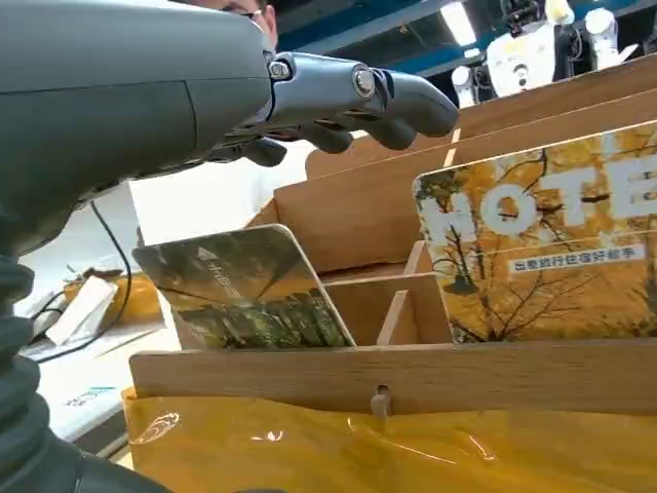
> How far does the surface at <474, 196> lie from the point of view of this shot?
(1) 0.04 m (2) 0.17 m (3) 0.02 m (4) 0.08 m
4
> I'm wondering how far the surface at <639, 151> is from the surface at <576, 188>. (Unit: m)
0.01 m
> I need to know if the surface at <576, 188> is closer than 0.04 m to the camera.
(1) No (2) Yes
1
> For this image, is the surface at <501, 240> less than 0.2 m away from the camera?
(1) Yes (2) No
1
